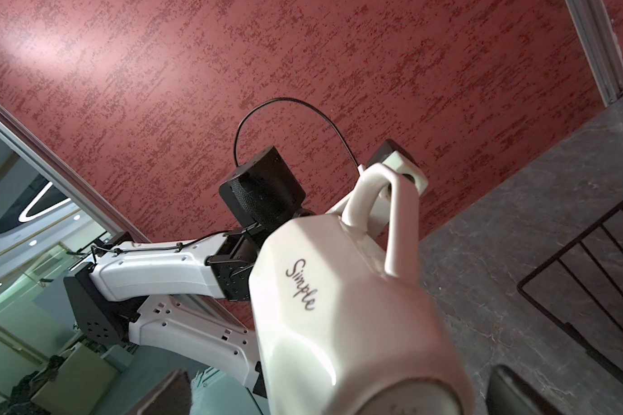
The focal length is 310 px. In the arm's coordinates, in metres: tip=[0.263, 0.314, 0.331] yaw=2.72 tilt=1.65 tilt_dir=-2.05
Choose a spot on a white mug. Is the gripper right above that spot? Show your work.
White mug: at (368, 387)
Where the gripper would land: (331, 385)
Error right in the image ≈ 0.012 m
Error up in the image ≈ -0.005 m
Image right, in the arm's axes = (cos(yaw), sin(yaw)) = (cos(2.72), sin(2.72)) = (-0.912, 0.409)
Image up, in the arm's axes = (-sin(yaw), cos(yaw)) = (-0.409, -0.912)
Move = error right · image right + error up · image up = 0.012 · (-0.912, 0.409) + (-0.005) · (-0.409, -0.912) = (-0.009, 0.009) m
New position = tip + move = (0.263, 0.314) + (-0.009, 0.009) = (0.254, 0.323) m
Length of the move = √((-0.009)² + 0.009²) = 0.013 m
Lined up (within 0.02 m)? 0.013 < 0.02, so yes
